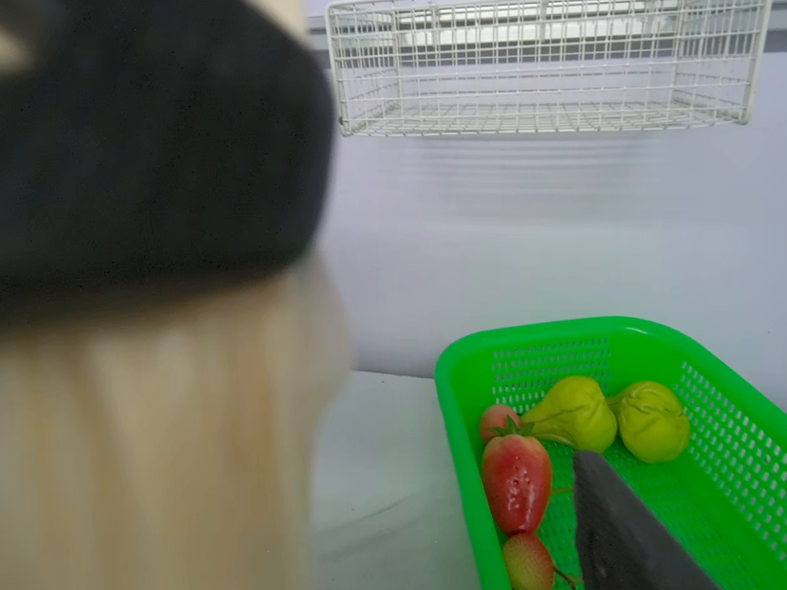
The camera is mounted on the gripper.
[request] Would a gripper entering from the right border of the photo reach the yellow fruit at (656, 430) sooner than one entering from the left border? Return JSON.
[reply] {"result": "yes"}
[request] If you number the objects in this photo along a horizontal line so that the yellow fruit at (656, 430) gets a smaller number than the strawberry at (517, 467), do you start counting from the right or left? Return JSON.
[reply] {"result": "right"}
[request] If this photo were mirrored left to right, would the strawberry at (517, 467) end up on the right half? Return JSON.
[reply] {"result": "no"}
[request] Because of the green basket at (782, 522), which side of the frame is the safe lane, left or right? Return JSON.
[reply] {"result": "left"}
